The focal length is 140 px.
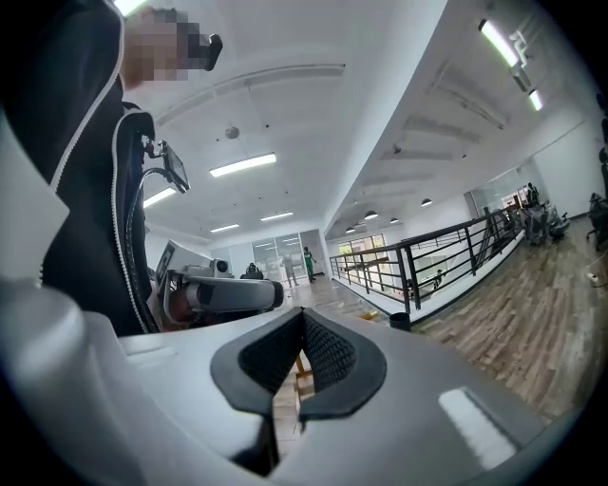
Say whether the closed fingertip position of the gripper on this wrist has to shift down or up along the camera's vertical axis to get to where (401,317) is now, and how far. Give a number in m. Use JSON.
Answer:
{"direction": "down", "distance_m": 0.824}

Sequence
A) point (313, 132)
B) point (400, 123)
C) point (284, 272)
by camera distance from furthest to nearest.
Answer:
point (284, 272)
point (313, 132)
point (400, 123)

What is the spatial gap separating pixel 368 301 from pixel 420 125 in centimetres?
413.5

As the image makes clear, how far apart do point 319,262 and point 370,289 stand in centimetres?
345.3

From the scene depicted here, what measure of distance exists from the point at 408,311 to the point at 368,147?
212.8 cm

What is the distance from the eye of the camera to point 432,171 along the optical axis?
4479mm

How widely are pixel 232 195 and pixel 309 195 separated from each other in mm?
2767

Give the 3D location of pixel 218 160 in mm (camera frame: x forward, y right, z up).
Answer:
(2804, -1998, 1732)

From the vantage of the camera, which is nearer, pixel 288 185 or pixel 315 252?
pixel 288 185

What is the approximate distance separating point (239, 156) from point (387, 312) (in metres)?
4.10

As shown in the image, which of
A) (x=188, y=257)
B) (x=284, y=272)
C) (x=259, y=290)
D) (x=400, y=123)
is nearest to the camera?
(x=259, y=290)

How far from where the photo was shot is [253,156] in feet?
9.79

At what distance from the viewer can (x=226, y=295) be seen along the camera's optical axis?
10.8 centimetres

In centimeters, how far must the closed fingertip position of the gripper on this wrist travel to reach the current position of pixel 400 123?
181.3

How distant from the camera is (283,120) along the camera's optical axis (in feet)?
7.29

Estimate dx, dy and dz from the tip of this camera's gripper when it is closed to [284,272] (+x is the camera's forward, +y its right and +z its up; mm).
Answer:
(5804, -875, -1524)

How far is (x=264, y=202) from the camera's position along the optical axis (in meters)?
5.29

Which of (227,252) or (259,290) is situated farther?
(227,252)

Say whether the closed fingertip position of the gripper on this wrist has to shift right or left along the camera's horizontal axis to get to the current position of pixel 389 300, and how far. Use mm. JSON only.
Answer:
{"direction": "right", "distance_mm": 1344}

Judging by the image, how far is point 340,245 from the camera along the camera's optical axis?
697.8cm

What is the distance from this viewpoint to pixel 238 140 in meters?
2.43

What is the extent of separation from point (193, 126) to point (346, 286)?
5.05 m

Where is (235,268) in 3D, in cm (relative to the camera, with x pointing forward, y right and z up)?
(589.7, -311.2, -144.2)

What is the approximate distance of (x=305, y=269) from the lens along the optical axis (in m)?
5.91

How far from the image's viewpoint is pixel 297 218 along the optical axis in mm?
6120

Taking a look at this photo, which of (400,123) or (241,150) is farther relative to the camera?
(241,150)

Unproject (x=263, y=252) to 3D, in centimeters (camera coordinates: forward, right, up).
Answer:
(603.9, -180.7, -70.8)
